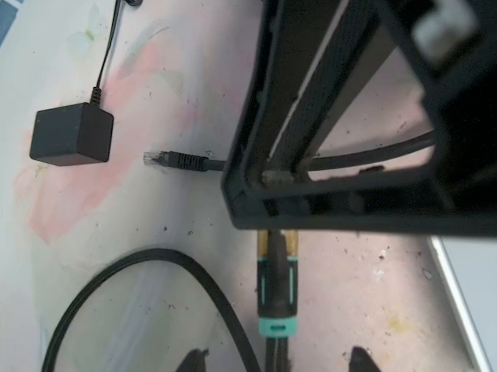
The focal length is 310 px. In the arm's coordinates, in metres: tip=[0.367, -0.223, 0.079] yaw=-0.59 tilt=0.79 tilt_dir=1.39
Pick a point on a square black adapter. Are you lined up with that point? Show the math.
Square black adapter: at (72, 137)
Spot straight below the gripper: (322, 321)
Gap right in the image ≈ -0.162 m
Gap up in the image ≈ 0.105 m
Image right, in the arm's axes = (cos(yaw), sin(yaw)) = (cos(-0.59), sin(-0.59)) = (0.831, -0.556)
Image up, in the arm's axes = (-sin(yaw), cos(yaw)) = (0.556, 0.831)
Move = gap right × image right + gap up × image up = -0.162 × (0.831, -0.556) + 0.105 × (0.556, 0.831) = (-0.076, 0.177) m
New position = tip + move = (0.367, -0.223) + (-0.076, 0.177) = (0.291, -0.046) m
Length of the move = √((-0.076)² + 0.177²) = 0.193 m
Lined up (within 0.02 m)? 0.193 ≥ 0.02, so no
